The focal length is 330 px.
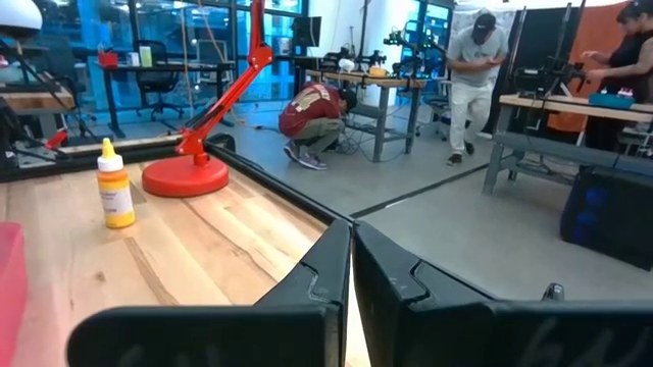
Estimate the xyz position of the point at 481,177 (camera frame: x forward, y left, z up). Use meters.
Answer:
(2.884, -1.361, 0.059)

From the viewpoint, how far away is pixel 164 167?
0.60 meters

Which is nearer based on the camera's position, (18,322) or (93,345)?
(93,345)

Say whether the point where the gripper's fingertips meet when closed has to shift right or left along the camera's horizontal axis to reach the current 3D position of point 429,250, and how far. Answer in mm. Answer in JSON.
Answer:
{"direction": "right", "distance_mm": 545}

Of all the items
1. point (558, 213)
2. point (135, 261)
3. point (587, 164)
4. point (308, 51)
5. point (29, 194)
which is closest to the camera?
point (135, 261)

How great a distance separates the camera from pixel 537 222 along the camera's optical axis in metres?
2.17

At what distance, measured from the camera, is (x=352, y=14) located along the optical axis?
341.6 centimetres

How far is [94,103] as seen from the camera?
3.54 meters

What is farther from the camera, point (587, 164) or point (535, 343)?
point (587, 164)

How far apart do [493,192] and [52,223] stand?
9.015 feet

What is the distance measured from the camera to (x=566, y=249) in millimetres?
1883

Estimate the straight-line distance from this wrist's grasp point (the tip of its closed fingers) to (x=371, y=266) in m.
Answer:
0.03

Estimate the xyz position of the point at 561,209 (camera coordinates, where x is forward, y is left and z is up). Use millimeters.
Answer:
(2393, -1723, -181)

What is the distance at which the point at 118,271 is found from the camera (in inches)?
14.39

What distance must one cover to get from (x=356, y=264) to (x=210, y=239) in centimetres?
38.3

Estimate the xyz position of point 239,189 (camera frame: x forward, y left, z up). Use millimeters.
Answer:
(593, 153, -8)

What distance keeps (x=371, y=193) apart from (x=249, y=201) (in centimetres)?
190.3

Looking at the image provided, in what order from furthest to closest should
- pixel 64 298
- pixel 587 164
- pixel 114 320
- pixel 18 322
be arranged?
pixel 587 164, pixel 64 298, pixel 18 322, pixel 114 320

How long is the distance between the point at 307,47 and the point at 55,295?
3.66 meters

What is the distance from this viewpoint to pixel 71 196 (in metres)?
0.52

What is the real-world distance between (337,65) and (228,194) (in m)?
2.82

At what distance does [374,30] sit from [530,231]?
2454 millimetres

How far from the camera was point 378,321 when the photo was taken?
76 mm

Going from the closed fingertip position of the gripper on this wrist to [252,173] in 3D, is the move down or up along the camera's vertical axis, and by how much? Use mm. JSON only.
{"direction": "up", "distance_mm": 40}

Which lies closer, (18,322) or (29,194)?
(18,322)

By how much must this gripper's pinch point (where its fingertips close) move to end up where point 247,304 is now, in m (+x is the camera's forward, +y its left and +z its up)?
(0.225, 0.089, -0.102)

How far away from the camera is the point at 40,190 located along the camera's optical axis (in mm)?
531
